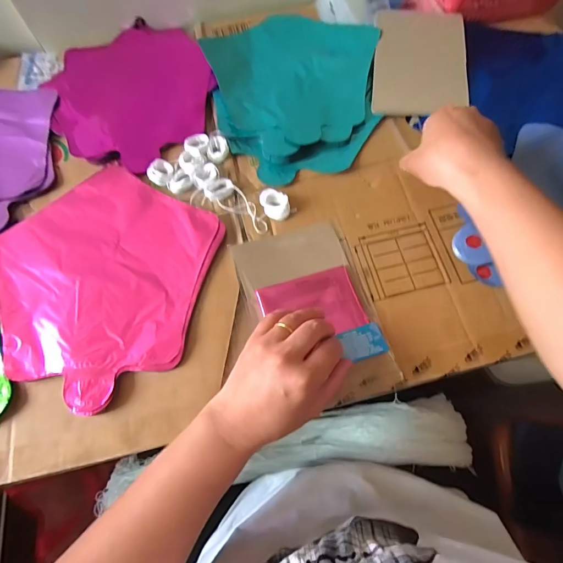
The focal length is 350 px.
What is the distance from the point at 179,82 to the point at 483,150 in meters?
0.405

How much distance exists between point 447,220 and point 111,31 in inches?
22.66

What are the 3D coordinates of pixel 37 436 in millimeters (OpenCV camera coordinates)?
(-225, 143, 322)

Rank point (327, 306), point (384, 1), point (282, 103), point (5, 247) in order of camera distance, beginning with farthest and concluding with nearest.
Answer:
1. point (384, 1)
2. point (282, 103)
3. point (5, 247)
4. point (327, 306)

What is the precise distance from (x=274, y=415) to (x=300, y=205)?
0.758ft

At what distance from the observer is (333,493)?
1.265ft

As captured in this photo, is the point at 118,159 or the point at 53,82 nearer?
the point at 118,159

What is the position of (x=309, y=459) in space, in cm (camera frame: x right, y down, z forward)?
(3.9, 24.3, 47.7)

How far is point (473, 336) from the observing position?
13.39 inches

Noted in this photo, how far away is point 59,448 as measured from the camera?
31.0 cm

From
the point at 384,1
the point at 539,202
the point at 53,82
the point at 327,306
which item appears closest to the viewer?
the point at 539,202

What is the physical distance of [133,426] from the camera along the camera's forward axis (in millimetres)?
315

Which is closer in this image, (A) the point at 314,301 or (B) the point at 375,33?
(A) the point at 314,301

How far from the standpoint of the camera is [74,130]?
0.452 m

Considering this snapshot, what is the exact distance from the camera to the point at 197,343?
1.129 feet

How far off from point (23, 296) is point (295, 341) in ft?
0.964

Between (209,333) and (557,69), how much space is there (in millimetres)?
539

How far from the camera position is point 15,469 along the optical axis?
1.023 ft

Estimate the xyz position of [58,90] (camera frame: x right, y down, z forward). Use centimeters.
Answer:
(-31.3, -26.8, 49.0)

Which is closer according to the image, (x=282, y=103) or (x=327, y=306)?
(x=327, y=306)

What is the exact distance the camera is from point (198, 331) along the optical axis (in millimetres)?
348

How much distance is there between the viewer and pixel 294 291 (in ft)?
1.140

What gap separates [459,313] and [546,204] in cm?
12.5
